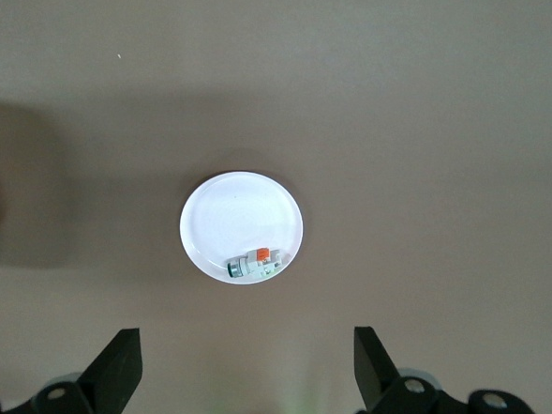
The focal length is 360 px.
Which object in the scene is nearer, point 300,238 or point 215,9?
point 215,9

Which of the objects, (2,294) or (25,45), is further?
(2,294)

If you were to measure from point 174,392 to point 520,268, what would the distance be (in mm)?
650

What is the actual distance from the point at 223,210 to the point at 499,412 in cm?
47.9

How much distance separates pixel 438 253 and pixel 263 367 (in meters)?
0.36

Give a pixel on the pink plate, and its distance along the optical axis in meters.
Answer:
(241, 220), 0.556 meters

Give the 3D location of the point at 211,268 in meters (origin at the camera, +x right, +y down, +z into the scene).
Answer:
(-0.102, 0.098, 0.573)

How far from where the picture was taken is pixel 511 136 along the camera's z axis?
1.739 feet

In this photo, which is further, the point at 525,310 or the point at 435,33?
the point at 525,310

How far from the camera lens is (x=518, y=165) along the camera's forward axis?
1.791 feet

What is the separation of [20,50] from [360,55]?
451 mm

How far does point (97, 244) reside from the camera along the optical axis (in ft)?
1.86

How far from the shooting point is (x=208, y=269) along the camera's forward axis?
0.57m

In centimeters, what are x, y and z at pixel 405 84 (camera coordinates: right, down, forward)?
(17.9, -16.8, 49.9)

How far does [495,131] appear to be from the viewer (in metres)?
0.53

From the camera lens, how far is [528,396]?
2.320 feet

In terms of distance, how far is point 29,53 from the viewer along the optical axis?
0.47m

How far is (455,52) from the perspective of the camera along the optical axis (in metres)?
0.49
